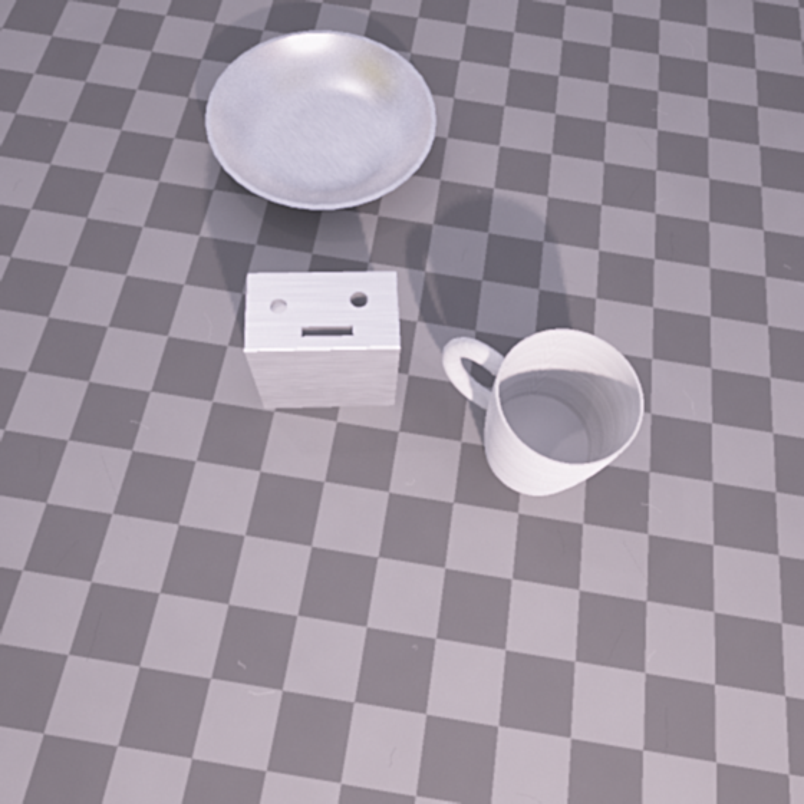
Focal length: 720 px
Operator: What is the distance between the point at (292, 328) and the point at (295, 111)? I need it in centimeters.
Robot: ~22 centimetres
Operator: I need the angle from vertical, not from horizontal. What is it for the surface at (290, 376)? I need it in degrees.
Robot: ~0 deg
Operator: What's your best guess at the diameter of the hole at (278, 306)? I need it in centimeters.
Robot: ~1 centimetre
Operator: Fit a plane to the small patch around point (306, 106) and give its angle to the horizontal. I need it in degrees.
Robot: ~0 deg
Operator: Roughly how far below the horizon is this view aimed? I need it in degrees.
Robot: ~68 deg
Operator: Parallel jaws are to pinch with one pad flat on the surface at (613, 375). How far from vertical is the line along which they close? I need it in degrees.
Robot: ~88 deg
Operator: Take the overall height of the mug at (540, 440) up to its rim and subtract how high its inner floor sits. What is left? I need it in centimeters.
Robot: ~7 centimetres
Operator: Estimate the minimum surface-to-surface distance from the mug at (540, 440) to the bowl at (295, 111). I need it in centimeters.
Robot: ~12 centimetres
